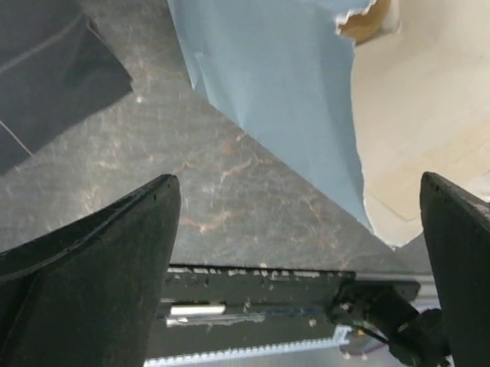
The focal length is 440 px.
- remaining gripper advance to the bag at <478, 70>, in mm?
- ~179 millimetres
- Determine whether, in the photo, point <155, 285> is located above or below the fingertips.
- below
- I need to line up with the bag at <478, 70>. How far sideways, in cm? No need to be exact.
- right 15 centimetres
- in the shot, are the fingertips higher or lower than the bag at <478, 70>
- lower
